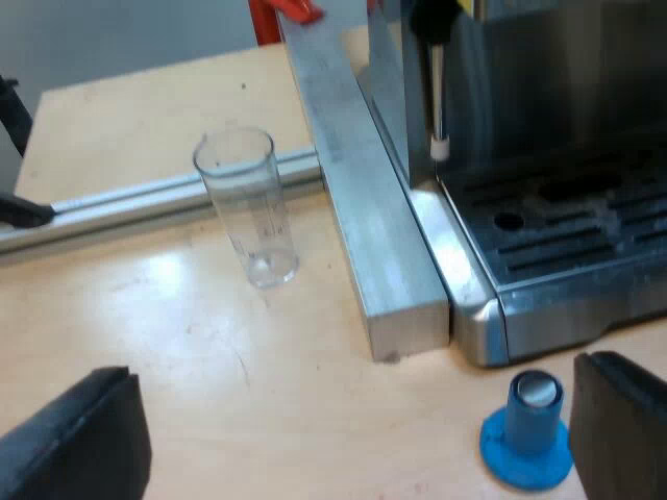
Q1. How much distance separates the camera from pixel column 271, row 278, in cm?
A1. 46.7 cm

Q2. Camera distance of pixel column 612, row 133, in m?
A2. 0.450 m

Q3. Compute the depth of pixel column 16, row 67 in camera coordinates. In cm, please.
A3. 101.9 cm

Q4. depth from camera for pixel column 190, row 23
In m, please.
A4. 0.977 m

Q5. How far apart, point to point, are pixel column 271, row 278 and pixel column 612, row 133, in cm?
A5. 26.4 cm

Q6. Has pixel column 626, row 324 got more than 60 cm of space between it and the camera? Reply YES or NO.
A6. NO

